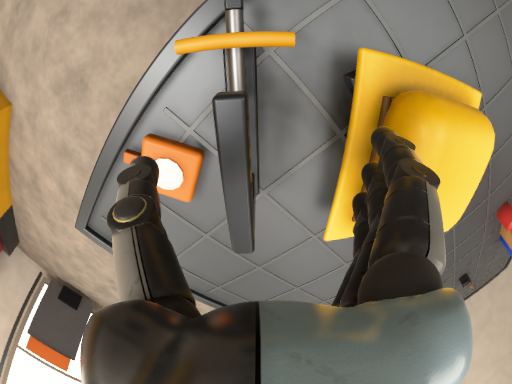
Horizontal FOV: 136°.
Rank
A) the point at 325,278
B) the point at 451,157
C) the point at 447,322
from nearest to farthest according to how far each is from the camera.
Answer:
1. the point at 447,322
2. the point at 451,157
3. the point at 325,278

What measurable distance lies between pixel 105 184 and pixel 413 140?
1.485ft

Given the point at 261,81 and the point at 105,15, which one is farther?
the point at 105,15

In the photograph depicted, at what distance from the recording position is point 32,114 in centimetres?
91.4

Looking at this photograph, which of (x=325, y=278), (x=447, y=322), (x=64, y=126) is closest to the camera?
(x=447, y=322)

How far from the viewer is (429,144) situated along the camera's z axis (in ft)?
0.513

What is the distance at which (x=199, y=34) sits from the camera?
0.612ft

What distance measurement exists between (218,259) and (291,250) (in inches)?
6.04

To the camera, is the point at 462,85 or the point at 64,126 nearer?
the point at 462,85

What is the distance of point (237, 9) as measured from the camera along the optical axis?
13.7 centimetres

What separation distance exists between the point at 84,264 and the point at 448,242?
10.630ft

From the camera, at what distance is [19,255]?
2088mm

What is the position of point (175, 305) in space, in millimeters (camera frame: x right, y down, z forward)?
(-27, 38, 62)

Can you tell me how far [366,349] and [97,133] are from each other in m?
1.501

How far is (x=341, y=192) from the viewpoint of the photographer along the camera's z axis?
27.0 centimetres

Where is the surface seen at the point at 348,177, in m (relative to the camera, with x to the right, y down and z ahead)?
(0.117, -0.018, 0.256)

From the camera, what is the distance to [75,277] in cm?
231.9

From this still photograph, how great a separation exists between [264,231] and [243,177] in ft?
0.763

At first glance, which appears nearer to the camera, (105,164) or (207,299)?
(105,164)

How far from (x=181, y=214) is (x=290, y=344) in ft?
1.191

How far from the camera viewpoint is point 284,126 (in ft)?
0.880

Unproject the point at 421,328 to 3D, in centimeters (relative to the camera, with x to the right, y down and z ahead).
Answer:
(3.0, 2.5, 2.5)

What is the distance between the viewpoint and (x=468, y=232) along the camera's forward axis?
412mm
